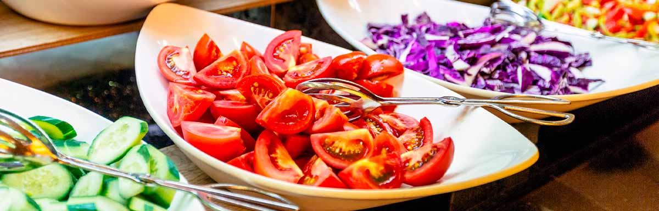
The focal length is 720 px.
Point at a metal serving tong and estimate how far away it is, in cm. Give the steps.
Pixel: (373, 100)
Endpoints: (297, 88), (573, 114)
Size in the image = √((573 − 297)² + (114 − 88)²) = 277 px
Actual size ≈ 23.1 cm
Depth = focal length × actual size / size in the image = 720 × 23.1 / 277 = 60.0 cm
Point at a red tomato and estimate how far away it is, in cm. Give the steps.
Pixel: (342, 147)
Endpoints: (313, 148), (373, 145)
Size in the image = √((373 − 313)² + (148 − 145)²) = 60 px
Actual size ≈ 4.6 cm
Depth = focal length × actual size / size in the image = 720 × 4.6 / 60 = 55.2 cm
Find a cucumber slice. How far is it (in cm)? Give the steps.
Pixel: (116, 139)
Endpoints: (89, 159), (144, 121)
Size in the image = √((144 − 89)² + (159 − 121)²) = 67 px
Actual size ≈ 4.7 cm
Depth = focal length × actual size / size in the image = 720 × 4.7 / 67 = 50.5 cm
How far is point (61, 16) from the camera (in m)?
0.66
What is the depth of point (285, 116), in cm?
55.3
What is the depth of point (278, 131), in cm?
54.8
